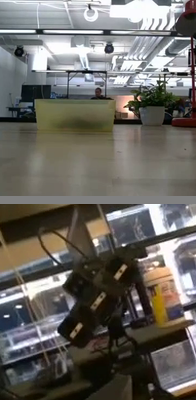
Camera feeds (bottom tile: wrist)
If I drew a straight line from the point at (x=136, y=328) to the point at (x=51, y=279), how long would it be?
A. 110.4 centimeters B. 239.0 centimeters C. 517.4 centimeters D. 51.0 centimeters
B
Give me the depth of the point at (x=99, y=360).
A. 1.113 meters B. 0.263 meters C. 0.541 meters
A
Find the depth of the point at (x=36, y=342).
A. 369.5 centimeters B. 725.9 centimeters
A
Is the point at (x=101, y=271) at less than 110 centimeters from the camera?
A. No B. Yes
B
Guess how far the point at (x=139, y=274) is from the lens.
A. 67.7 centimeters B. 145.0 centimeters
A
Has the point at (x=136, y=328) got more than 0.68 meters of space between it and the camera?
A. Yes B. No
A
